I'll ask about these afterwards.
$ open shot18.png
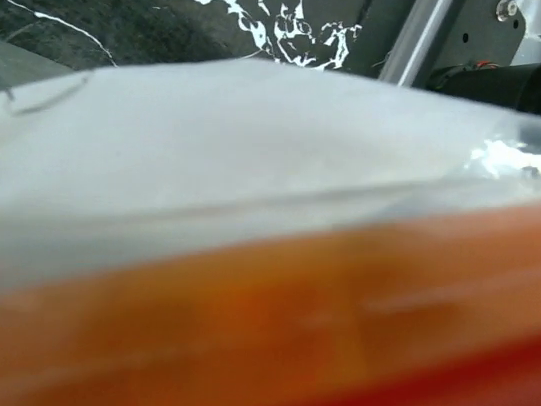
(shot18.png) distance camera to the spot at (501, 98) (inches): 8.5
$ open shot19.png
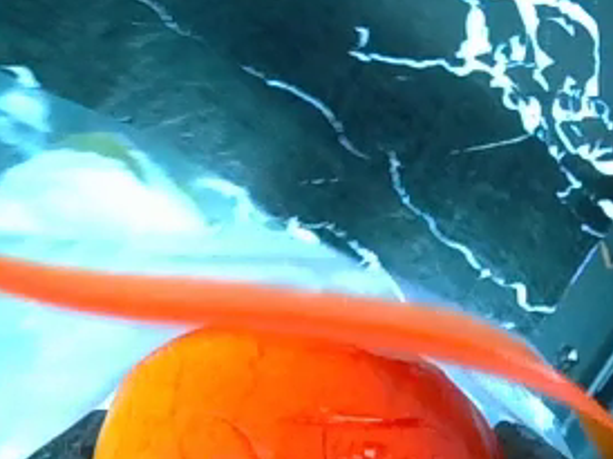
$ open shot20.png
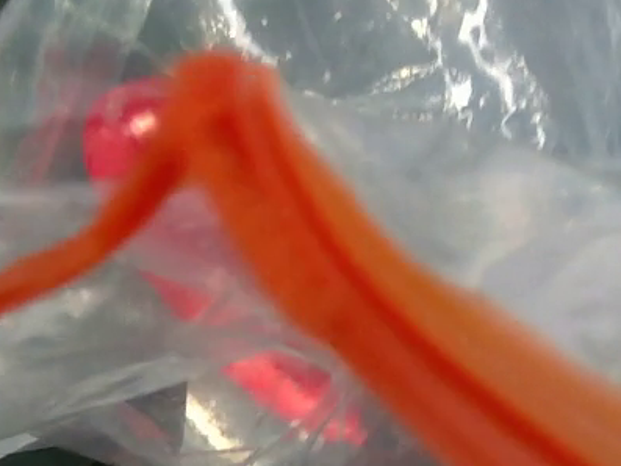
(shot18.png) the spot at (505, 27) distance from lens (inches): 11.1
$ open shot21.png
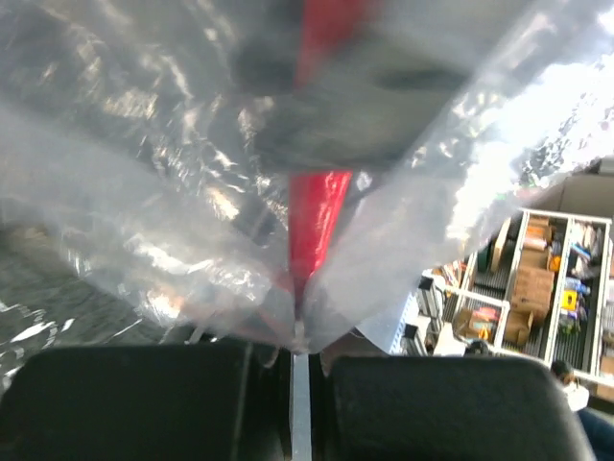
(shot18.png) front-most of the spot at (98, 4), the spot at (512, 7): spot at (98, 4)
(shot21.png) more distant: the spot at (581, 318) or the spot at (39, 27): spot at (581, 318)
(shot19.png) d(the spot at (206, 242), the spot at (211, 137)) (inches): 1.4
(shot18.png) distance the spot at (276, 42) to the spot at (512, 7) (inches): 7.4
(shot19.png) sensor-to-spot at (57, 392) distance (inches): 11.3
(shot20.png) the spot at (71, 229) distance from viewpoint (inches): 6.0
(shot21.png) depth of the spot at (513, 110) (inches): 3.8
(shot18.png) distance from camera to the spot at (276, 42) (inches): 8.0
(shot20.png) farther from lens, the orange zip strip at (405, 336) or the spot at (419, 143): spot at (419, 143)
